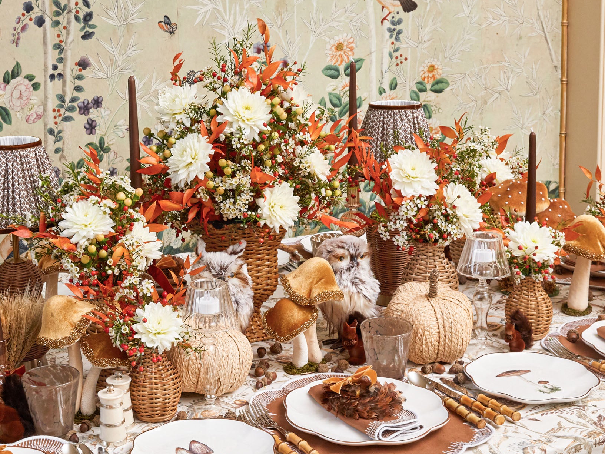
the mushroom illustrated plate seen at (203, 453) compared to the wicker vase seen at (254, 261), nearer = The mushroom illustrated plate.
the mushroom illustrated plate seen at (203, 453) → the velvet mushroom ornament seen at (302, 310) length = 0.36 meters.
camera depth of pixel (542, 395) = 1.87 meters.
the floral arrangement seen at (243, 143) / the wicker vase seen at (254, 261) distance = 0.24 meters.
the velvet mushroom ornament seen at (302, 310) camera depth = 1.98 meters.
